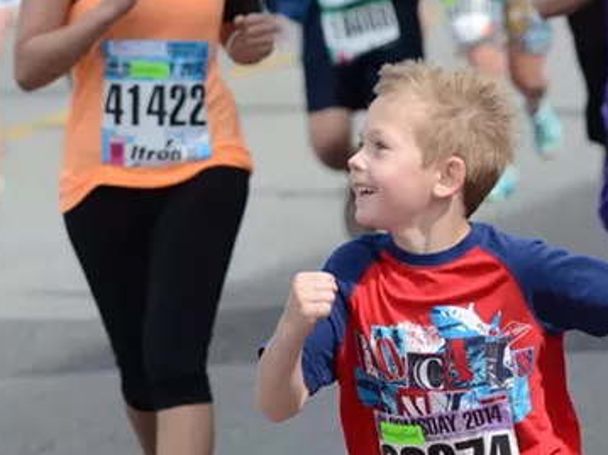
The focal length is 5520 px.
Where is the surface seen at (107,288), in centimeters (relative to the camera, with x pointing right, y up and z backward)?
(-42, -13, -1180)

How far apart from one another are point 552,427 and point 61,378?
8.58 meters

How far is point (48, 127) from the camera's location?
32496 mm

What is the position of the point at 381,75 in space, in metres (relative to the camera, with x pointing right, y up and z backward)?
(0.12, 0.24, -8.72)

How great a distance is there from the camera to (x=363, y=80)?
1922cm

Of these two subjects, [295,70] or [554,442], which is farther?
[295,70]

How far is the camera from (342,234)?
23.1 metres

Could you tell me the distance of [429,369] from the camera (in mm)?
8698

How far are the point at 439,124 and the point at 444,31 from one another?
35487mm

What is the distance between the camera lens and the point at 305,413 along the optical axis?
16241 mm

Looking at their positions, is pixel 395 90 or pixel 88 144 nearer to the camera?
pixel 395 90

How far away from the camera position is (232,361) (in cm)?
1770

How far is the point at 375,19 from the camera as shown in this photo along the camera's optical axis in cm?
1876

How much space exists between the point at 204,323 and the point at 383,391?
2.85m

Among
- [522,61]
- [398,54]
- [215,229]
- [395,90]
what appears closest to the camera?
[395,90]

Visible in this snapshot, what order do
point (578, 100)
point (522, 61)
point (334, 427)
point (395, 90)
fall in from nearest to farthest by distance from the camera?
1. point (395, 90)
2. point (334, 427)
3. point (522, 61)
4. point (578, 100)

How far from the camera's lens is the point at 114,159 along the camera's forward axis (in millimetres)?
11770

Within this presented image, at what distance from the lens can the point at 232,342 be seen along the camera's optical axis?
60.1 feet

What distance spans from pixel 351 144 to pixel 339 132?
71 centimetres

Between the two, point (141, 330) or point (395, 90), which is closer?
point (395, 90)

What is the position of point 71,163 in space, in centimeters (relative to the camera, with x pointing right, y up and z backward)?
(-50, 14, -1189)

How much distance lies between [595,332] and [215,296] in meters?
3.16

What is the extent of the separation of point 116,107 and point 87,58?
0.13 meters
